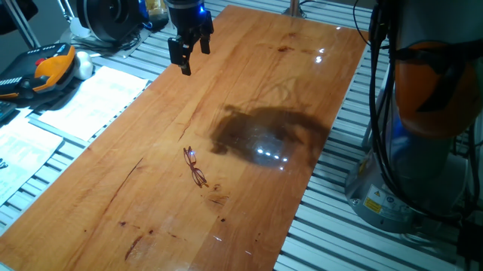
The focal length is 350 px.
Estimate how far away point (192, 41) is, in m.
0.760
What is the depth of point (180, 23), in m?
0.723
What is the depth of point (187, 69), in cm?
79.5
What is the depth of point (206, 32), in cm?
80.4
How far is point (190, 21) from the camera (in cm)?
71.8
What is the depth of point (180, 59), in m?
0.751
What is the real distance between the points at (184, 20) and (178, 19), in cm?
1.3
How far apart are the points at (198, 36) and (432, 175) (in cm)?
56.2
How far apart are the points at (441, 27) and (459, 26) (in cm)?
2.0
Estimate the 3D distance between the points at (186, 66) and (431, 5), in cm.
50.3
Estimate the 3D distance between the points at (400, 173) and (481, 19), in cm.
31.2
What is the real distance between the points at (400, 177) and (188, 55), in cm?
50.7
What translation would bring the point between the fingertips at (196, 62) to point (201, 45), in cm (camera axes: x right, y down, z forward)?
1.1, -4.5, 1.2
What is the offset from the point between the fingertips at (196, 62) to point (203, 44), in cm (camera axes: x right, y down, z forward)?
1.6, -4.7, 0.7
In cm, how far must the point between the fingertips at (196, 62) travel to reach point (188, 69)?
5.3
